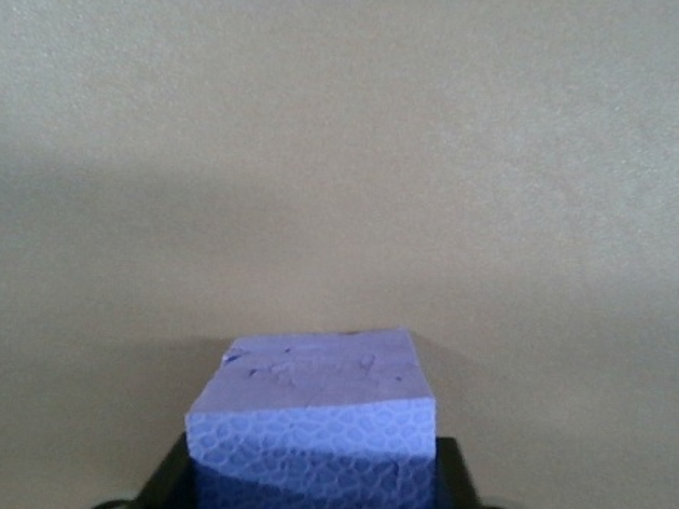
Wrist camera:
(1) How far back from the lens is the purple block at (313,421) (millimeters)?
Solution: about 132 mm
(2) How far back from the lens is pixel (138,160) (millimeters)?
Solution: about 186 mm
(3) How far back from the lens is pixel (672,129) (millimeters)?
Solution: about 184 mm
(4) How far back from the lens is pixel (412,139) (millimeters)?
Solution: about 184 mm
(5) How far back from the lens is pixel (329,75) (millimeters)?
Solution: about 182 mm
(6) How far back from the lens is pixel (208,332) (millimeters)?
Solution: about 193 mm
